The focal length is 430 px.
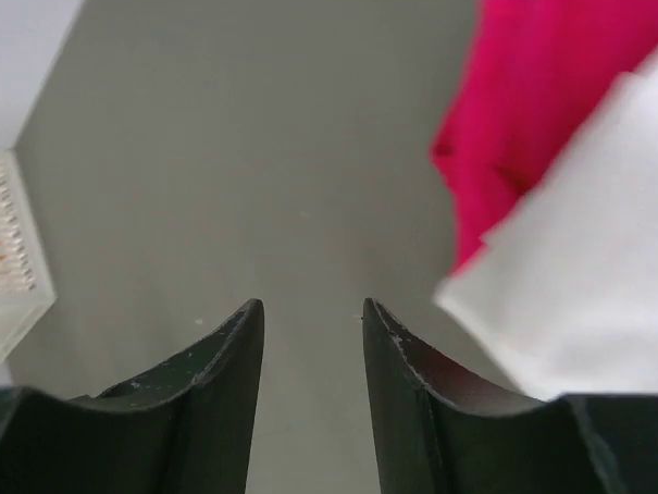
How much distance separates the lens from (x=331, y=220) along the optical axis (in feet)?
0.99

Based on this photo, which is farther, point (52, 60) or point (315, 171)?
point (52, 60)

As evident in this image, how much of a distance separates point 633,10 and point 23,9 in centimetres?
57.4

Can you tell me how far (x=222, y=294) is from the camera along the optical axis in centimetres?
38.1

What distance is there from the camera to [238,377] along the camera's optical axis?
0.320 feet

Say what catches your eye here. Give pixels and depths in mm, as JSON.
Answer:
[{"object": "white t-shirt", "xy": [585, 258], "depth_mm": 164}]

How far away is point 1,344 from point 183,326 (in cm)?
45.5

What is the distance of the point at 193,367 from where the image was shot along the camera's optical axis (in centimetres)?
8.6

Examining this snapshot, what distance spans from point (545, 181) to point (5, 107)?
2.247 feet

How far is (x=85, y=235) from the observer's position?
532mm

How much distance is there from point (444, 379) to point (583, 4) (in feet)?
0.53

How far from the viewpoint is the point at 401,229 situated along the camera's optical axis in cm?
26.9

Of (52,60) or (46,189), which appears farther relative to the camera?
(46,189)

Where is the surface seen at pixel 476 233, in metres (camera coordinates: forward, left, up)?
(0.196, -0.068, 0.006)

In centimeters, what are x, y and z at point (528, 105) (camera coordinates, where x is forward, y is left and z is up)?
(17.8, -8.3, 5.9)

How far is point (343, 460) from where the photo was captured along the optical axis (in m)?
0.32

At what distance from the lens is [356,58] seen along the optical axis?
0.28 m
